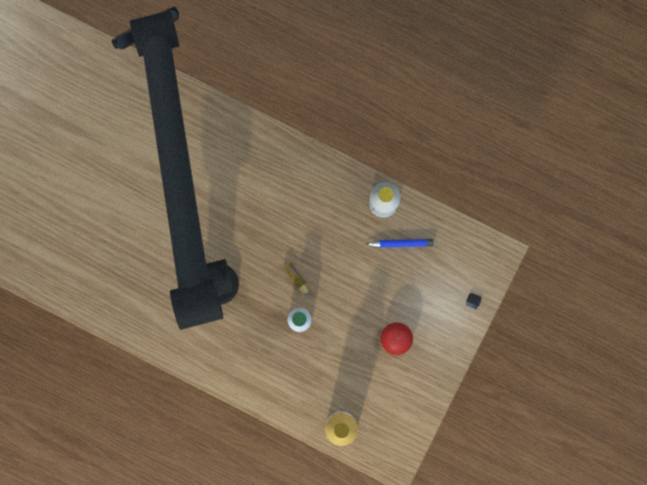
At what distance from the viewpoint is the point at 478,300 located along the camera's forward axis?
3097 mm

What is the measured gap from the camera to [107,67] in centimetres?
315.3

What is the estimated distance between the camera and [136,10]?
158.58 inches

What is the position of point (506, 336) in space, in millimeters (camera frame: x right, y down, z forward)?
(486, 250, 3945)

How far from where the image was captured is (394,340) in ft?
9.97

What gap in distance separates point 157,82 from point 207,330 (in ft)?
2.38

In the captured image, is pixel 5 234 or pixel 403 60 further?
pixel 403 60

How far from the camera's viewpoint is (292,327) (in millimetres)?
3031

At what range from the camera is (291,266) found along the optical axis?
309.5cm

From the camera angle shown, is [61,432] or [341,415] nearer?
[341,415]

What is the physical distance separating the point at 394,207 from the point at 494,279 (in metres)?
0.28

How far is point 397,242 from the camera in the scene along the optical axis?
3.10m

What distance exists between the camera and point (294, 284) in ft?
10.16

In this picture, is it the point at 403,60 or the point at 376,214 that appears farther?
the point at 403,60

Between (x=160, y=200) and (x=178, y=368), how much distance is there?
355 millimetres

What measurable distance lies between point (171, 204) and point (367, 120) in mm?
1609

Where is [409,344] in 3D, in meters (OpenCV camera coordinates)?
(0.177, 0.210, 3.049)

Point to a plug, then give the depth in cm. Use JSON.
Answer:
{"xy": [473, 301], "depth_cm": 309.7}
